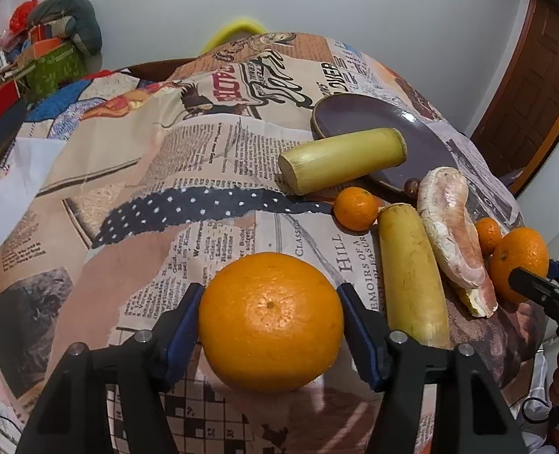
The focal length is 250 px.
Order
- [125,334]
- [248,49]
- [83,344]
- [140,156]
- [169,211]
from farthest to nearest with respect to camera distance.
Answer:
[248,49], [140,156], [169,211], [125,334], [83,344]

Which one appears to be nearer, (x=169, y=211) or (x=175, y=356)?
(x=175, y=356)

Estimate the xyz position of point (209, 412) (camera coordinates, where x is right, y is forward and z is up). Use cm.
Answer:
(-3.2, 9.0, -8.9)

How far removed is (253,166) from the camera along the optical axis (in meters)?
0.191

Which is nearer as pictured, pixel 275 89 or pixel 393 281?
pixel 393 281

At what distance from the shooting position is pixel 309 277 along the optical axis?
98mm

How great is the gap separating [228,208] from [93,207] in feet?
0.417

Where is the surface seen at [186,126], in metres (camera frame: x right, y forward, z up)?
(-0.093, 0.223, 0.101)

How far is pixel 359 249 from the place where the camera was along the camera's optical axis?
0.530ft

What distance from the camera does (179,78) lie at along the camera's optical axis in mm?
447

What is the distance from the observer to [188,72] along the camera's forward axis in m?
0.463

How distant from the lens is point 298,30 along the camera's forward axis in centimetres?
110.2

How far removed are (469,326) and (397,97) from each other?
1.570 ft

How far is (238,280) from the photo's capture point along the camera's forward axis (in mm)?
92

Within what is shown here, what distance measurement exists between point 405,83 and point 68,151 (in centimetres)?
78.8

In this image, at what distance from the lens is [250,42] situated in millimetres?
499

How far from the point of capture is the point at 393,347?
6.9cm

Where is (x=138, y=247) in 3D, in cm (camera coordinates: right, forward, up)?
(-8.8, 13.7, -1.3)

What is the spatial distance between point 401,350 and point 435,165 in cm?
27.5

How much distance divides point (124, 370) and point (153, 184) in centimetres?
14.8

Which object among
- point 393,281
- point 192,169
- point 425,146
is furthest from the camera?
point 425,146

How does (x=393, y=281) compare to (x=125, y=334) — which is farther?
(x=393, y=281)

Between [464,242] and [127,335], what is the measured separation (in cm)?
22.4
